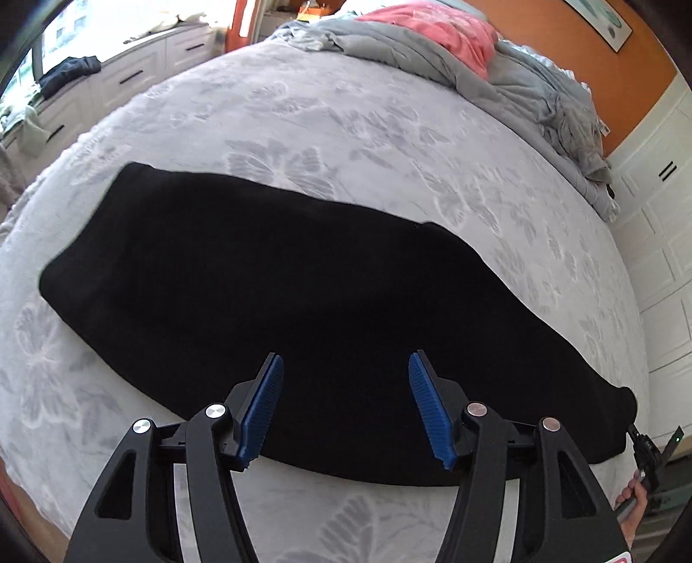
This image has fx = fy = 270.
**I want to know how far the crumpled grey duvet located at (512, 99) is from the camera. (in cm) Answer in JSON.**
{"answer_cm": 77.9}

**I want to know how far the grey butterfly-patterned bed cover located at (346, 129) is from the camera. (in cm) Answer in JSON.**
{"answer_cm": 32.3}

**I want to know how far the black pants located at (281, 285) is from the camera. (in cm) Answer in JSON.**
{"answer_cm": 18.0}

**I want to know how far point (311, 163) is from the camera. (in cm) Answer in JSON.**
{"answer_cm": 26.7}

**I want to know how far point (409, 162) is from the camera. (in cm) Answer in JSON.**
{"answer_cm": 33.4}

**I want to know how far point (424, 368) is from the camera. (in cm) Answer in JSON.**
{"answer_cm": 10.0}

